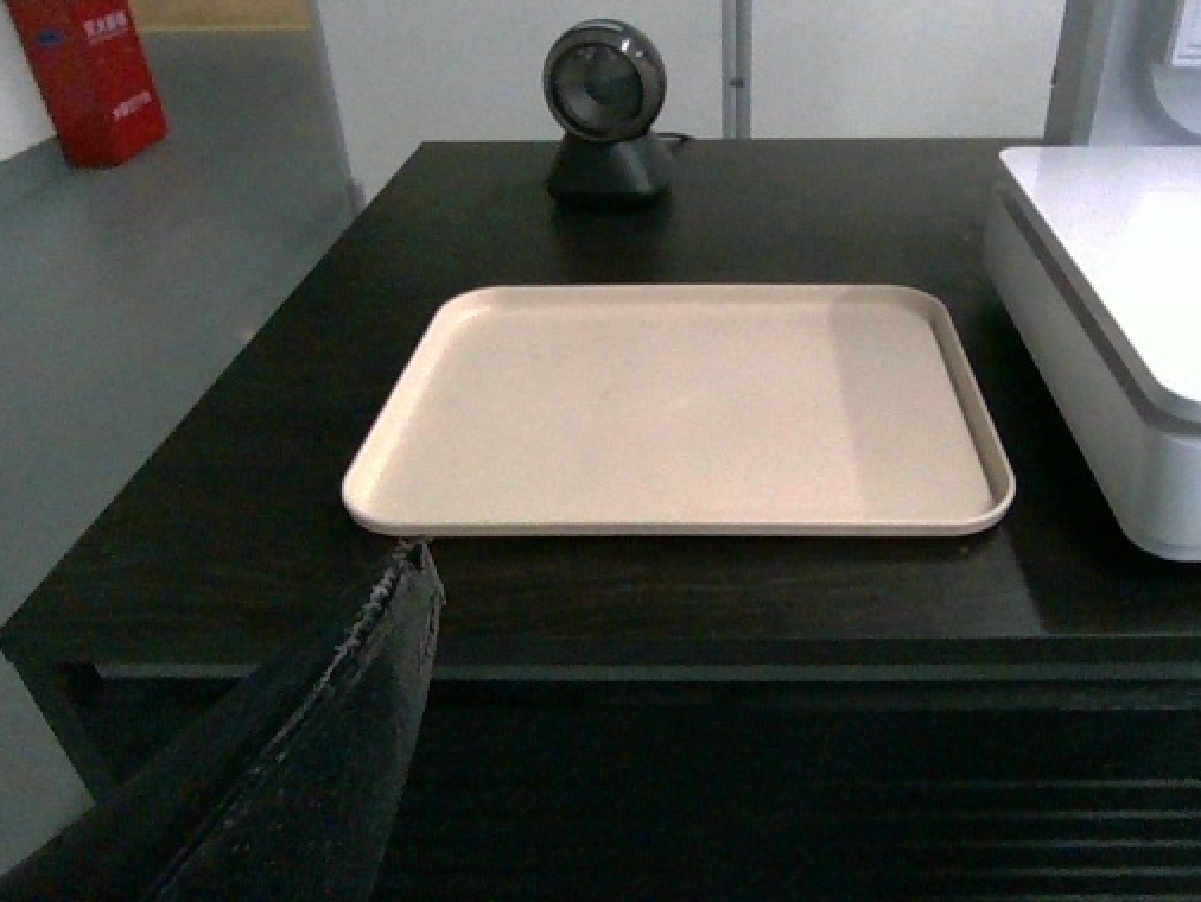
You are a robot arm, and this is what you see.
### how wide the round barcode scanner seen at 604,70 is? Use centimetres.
7.8cm.

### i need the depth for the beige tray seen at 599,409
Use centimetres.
49.7cm.

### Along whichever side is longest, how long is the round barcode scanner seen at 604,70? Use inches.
5.3in.

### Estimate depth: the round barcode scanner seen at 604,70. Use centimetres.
69.6cm.

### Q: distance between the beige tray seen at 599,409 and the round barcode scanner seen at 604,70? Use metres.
0.309m.

